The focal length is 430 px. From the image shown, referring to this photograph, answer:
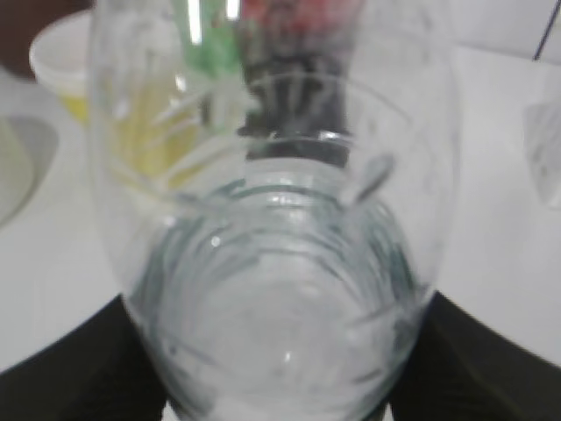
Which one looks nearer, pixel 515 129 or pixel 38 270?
pixel 38 270

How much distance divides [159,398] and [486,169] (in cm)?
20.4

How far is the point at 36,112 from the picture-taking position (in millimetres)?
301

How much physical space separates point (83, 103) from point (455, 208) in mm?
189

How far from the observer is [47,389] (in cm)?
6.1

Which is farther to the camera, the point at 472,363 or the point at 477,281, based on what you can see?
the point at 477,281

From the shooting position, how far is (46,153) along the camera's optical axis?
26.9 cm

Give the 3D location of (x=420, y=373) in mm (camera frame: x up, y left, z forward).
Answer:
(-32, -25, 78)

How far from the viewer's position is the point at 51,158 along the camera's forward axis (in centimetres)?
26.6

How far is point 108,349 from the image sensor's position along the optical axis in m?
0.074

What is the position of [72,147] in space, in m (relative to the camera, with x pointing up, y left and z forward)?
(0.029, 0.131, 0.271)

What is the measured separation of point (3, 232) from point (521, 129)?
0.292m

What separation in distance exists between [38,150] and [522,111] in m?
0.302

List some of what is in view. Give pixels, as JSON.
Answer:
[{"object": "clear bottle", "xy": [273, 264]}]

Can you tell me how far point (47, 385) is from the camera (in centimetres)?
6.3

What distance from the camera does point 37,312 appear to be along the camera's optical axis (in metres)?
0.192

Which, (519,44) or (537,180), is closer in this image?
(537,180)

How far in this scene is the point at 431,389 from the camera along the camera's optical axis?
7.2cm
